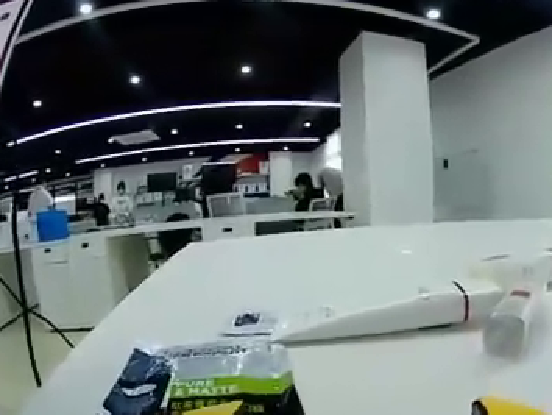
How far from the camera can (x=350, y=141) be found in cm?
324.3

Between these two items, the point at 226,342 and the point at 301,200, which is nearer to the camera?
the point at 226,342

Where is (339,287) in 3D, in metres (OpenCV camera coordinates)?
(0.075, 0.096, 0.380)

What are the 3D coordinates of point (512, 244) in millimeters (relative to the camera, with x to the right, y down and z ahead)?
(505, 67, 575)

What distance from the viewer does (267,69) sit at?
13.317 feet

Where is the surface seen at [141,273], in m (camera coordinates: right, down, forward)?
(-1.310, 0.570, 2.915)

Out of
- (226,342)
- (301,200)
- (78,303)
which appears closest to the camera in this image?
(226,342)

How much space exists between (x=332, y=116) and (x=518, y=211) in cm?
355.0

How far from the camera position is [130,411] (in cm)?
14.7

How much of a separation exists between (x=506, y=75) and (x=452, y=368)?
349.2 centimetres

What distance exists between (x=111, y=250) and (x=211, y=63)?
2.56 metres

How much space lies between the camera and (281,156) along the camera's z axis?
534.1 cm

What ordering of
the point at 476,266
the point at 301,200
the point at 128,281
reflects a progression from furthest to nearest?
the point at 301,200, the point at 128,281, the point at 476,266

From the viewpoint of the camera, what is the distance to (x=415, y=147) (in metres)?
2.85

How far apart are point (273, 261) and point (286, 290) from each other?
213mm

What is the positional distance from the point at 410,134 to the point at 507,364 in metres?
3.01

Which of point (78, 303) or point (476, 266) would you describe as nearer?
point (476, 266)

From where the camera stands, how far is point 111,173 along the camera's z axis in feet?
18.01

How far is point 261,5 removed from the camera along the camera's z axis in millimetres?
2702

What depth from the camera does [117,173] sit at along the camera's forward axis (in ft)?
18.05

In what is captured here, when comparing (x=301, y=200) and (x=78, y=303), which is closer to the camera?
(x=78, y=303)

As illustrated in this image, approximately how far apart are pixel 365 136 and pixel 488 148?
4.366ft

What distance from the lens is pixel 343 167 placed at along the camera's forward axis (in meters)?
3.41
